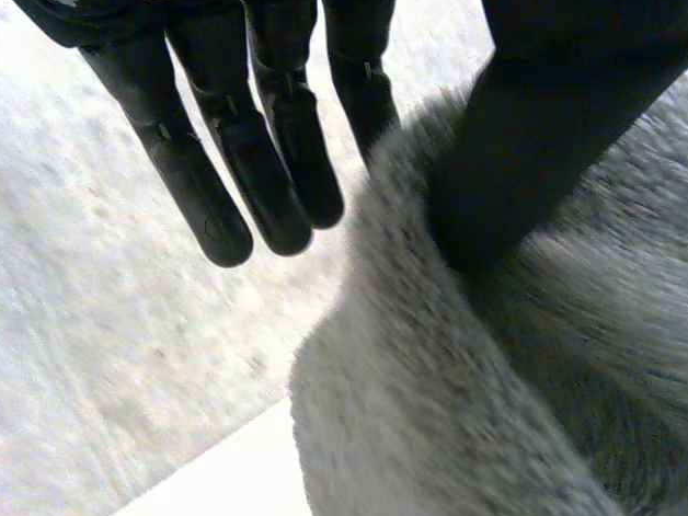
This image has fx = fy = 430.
Q1. Along the viewing direction, how far away is the point at <342, 127>?
a: 45.2 centimetres b: 81.2 centimetres
A1. b

Q2. Order the point at <128, 404> and the point at <281, 470> by distance to the camera: which is closest?
a: the point at <281, 470> b: the point at <128, 404>
A2. a

Q3. Which of these two is further from the camera: the point at <294, 341>, the point at <165, 449>?
a: the point at <294, 341> b: the point at <165, 449>
A3. a

Q4. Depth reading at the point at <35, 458>?
a: 143.1 centimetres b: 83.0 centimetres c: 48.2 centimetres
A4. c

